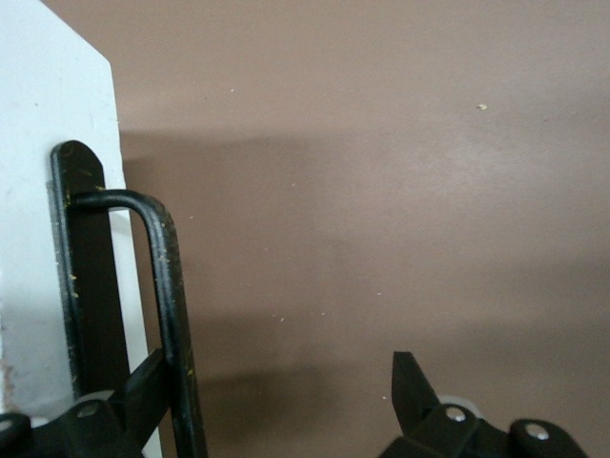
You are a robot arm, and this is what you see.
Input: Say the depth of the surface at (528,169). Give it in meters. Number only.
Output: 0.281
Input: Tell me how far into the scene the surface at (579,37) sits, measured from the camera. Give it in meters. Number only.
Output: 0.282
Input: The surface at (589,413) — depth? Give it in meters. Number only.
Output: 0.276
